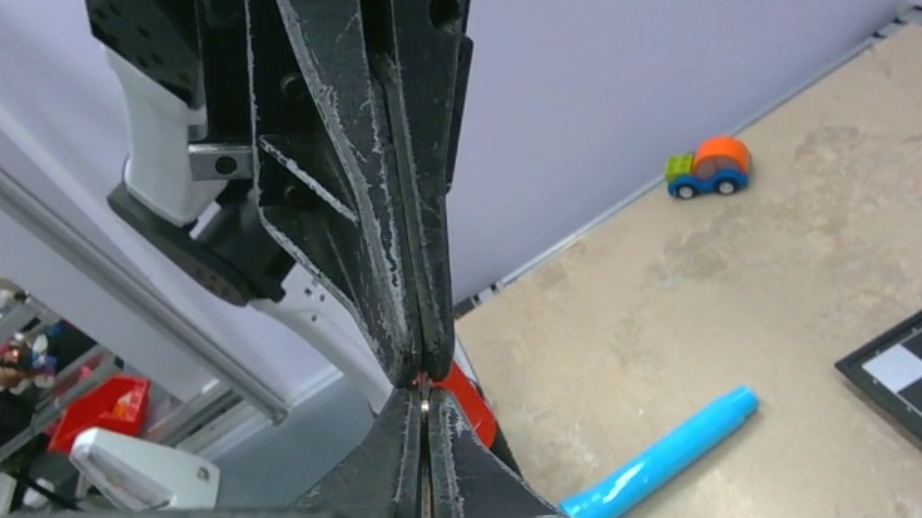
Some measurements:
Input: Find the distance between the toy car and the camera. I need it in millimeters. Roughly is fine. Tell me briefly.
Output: It's 790 millimetres away.
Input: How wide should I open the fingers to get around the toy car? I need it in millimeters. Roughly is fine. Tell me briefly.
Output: That'd be about 61 millimetres.
